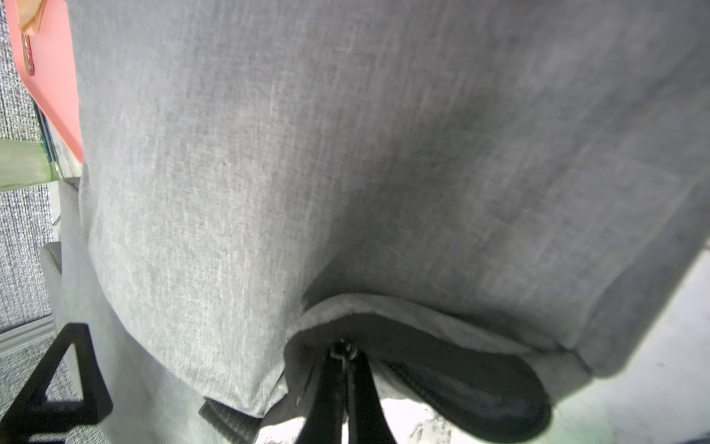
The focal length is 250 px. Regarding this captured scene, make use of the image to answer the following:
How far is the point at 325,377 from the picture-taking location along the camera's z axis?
0.243ft

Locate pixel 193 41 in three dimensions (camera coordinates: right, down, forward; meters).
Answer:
(-0.057, -0.061, 0.091)

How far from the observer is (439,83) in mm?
69

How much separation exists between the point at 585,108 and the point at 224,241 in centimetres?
12.2

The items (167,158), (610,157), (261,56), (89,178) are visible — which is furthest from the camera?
(89,178)

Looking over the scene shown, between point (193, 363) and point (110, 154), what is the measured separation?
11.1 cm

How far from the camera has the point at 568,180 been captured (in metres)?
0.066

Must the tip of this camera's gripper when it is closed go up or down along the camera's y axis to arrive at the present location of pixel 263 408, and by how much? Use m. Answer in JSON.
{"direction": "down", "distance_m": 0.047}

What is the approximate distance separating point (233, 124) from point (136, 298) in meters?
0.109

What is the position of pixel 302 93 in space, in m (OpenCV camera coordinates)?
(-0.015, -0.038, 0.080)

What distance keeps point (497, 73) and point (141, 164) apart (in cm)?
14.3

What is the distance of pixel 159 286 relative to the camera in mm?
123

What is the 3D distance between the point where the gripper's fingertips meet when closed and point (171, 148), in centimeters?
10.8

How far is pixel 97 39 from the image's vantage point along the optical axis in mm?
124

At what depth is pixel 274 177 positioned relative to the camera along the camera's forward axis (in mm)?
88

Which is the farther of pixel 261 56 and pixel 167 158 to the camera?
pixel 167 158

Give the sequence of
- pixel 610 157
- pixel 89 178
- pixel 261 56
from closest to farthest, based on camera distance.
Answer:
pixel 610 157, pixel 261 56, pixel 89 178

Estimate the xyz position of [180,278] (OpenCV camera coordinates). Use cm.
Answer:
(-7.9, 2.5, 11.6)

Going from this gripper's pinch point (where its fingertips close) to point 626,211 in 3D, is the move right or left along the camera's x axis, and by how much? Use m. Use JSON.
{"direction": "right", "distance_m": 0.070}

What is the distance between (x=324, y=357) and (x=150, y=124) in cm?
11.5

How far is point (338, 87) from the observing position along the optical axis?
0.076m

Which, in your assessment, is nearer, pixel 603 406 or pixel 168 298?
pixel 603 406

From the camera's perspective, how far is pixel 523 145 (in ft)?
0.221

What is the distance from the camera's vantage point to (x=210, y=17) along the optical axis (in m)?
0.086

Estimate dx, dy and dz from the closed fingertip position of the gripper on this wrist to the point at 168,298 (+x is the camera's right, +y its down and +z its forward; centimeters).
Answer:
(-9.0, -1.4, 2.8)

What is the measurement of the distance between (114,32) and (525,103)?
6.71 inches
